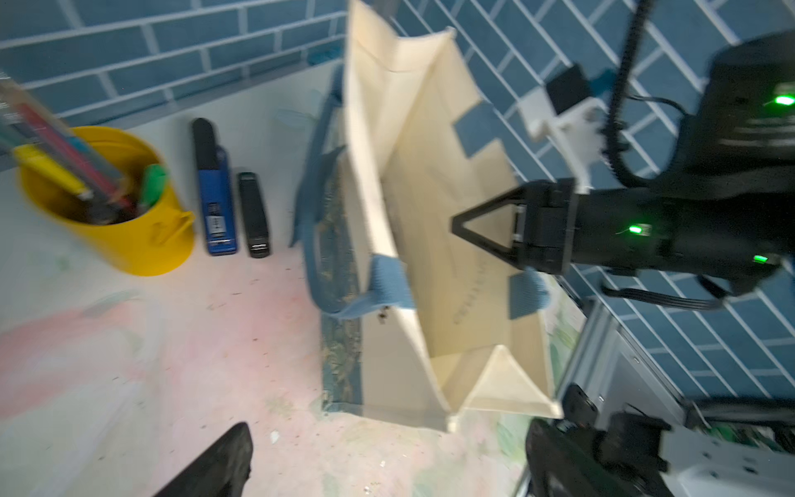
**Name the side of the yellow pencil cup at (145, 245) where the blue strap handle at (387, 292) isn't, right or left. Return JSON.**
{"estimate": "left"}

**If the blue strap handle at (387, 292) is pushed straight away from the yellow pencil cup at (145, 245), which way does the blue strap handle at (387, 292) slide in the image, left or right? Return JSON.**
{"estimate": "right"}

